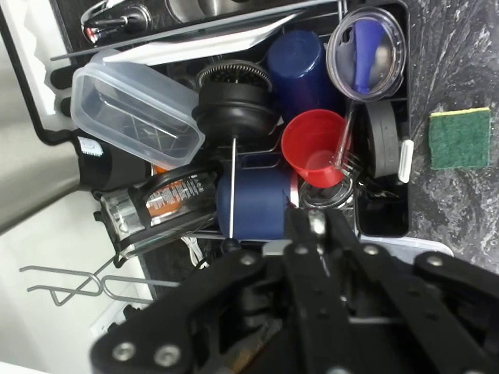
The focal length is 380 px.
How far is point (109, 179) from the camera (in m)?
0.56
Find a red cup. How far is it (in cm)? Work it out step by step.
Location: (312, 133)
Endpoints: (311, 185), (313, 110)
Span in the image = √((313 − 311)² + (185 − 110)²) = 75 px
Real span ≈ 8.8 cm
Distance = focal length × real span ÷ span in the image = 380 × 8.8 ÷ 75 = 44.6 cm
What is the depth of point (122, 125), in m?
0.61
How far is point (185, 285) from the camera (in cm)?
10.6
